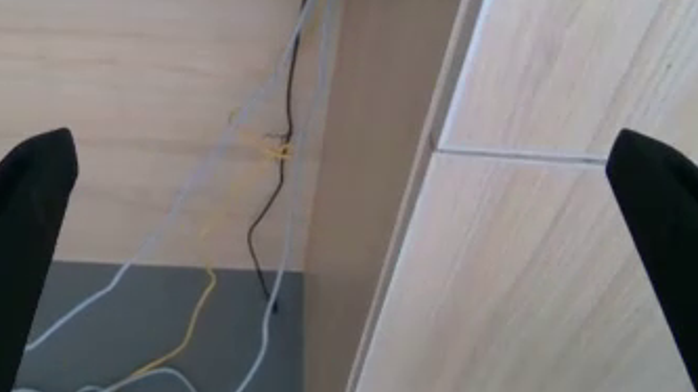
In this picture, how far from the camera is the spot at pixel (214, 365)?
Approx. 116.8 cm.
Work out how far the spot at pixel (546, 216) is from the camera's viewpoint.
Approx. 48.2 cm.
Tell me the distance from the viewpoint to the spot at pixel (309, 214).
Approx. 118.9 cm.
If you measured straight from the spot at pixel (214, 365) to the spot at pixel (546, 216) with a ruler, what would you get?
Approx. 81.9 cm.
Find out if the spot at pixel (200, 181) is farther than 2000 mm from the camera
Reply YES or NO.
NO.
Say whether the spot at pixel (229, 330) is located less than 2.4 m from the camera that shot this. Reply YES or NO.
YES.
